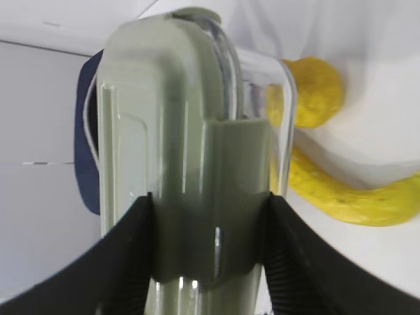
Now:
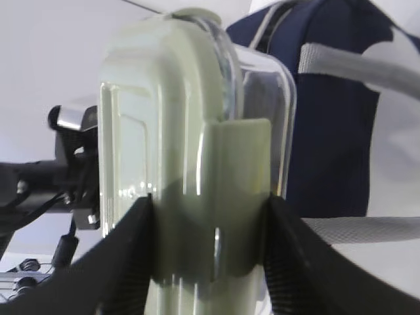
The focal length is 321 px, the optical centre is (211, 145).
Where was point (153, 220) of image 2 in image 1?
on the gripper
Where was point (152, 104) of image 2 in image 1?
moved
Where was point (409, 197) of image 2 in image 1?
hidden
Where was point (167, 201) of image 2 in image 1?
moved
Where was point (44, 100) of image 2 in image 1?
out of view
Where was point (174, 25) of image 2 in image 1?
moved
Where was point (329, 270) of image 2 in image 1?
on the gripper
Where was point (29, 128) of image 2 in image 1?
out of view
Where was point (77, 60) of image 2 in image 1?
out of view
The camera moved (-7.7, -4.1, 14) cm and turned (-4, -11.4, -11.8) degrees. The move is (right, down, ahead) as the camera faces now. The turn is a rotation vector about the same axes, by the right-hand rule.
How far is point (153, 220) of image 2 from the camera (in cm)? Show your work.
In image 1: it moves with the camera, so can't triangulate
Estimated depth ≈ 10.3 cm
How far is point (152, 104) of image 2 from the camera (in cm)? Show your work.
In image 1: it moved, so can't triangulate
Estimated depth ≈ 10.2 cm
